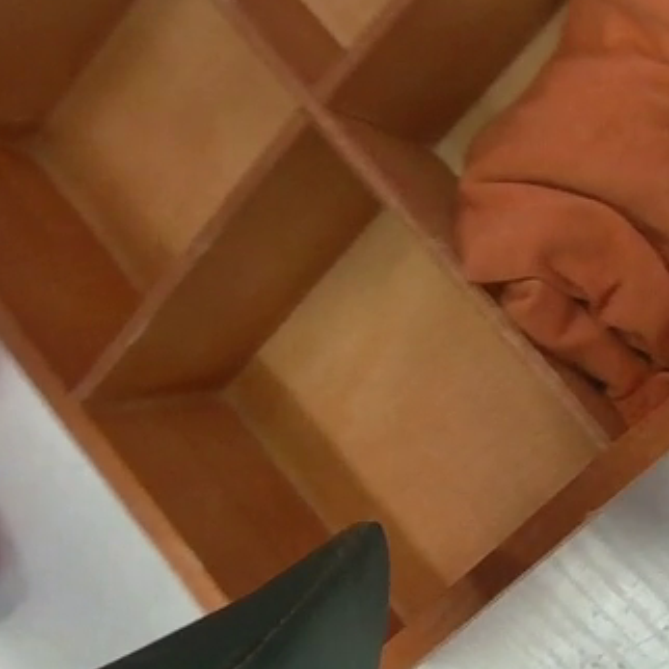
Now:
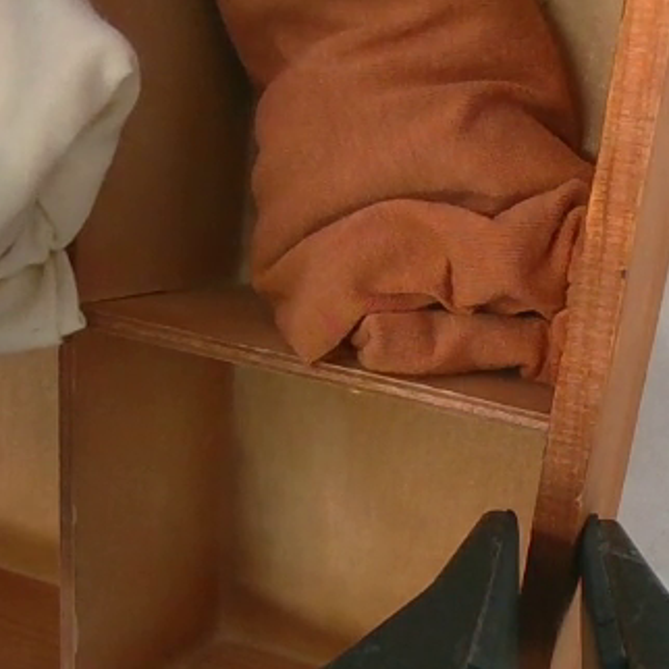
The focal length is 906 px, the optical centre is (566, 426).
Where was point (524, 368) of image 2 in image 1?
moved
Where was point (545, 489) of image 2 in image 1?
moved
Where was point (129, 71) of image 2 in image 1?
out of view
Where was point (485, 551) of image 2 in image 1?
on the gripper
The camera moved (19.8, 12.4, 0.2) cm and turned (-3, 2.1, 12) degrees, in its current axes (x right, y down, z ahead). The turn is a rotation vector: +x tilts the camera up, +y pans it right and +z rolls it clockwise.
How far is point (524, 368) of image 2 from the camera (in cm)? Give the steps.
Same point in image 1: it moved, so can't triangulate
Estimated depth: about 14.2 cm
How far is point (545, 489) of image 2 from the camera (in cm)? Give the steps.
Same point in image 1: it moved, so can't triangulate
Estimated depth: about 12.8 cm
